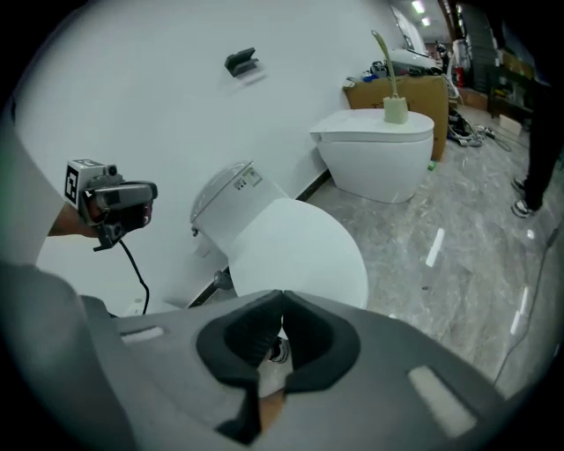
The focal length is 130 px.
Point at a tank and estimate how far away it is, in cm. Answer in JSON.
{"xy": [238, 193], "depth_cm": 53.3}
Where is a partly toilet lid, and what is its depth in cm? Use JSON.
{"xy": [296, 247], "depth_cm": 34.9}
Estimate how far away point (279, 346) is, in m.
0.483
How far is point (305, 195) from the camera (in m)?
1.122
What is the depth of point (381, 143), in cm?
46.0
